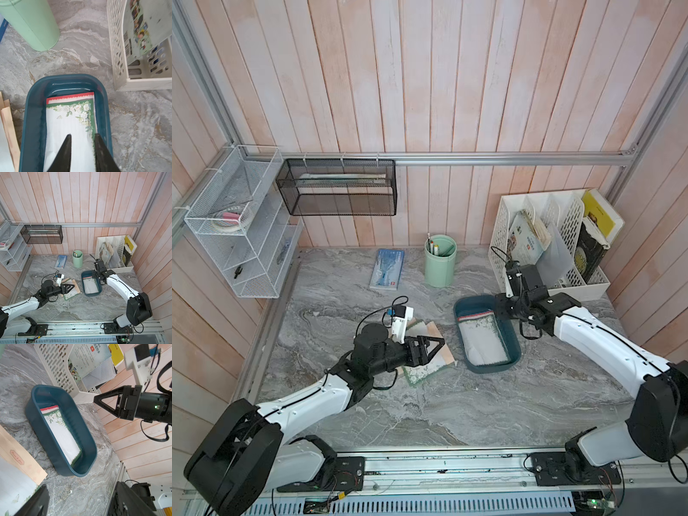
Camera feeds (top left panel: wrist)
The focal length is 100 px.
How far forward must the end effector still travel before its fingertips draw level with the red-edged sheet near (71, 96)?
~145 mm.
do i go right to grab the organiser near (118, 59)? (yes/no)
Yes.
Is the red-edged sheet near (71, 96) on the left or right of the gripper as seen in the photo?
Left.
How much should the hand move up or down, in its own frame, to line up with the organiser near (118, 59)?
Up by 40 mm.
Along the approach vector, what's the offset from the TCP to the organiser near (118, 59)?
~151 mm.
